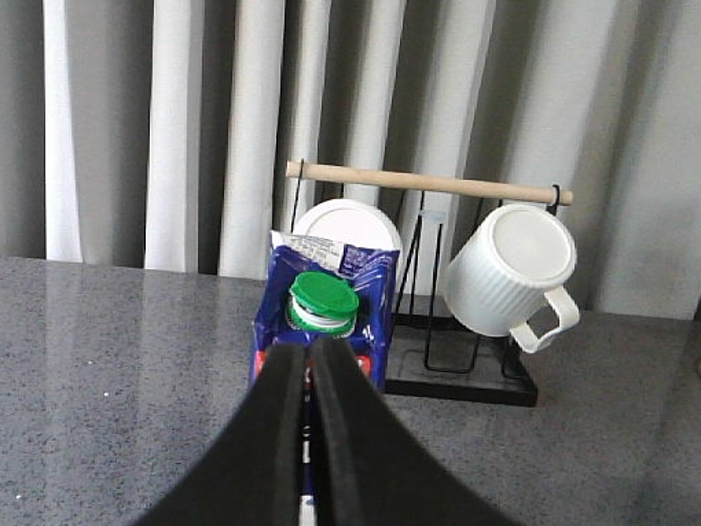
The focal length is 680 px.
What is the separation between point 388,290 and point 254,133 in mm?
413

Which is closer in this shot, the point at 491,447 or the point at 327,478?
the point at 327,478

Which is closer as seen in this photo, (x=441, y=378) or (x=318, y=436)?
(x=318, y=436)

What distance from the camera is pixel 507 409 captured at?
581 millimetres

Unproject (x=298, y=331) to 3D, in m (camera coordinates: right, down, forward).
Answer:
(-0.022, 0.029, 0.285)

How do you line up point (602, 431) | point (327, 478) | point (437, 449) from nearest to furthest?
point (327, 478) → point (437, 449) → point (602, 431)

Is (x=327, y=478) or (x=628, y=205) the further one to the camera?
(x=628, y=205)

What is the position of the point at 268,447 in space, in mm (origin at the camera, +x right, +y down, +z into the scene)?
(-10, 22, 82)

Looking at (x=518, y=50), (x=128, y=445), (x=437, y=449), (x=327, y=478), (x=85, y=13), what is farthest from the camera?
(x=518, y=50)

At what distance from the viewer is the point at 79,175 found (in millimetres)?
693

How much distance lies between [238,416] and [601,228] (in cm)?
74.4

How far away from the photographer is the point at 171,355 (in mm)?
589

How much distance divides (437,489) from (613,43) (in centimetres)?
68.1

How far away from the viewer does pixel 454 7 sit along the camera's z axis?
25.93 inches

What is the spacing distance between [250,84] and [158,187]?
5.95 inches

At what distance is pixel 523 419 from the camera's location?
1.877 ft

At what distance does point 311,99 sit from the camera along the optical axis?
67.2 cm

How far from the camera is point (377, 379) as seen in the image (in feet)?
0.952

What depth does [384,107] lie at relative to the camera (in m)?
0.681

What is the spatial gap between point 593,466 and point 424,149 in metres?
0.345

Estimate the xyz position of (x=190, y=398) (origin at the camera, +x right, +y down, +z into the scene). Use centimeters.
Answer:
(-12.6, 10.6, 53.6)

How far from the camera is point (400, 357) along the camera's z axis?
62.3 cm

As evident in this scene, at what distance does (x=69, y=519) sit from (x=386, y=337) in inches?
9.70
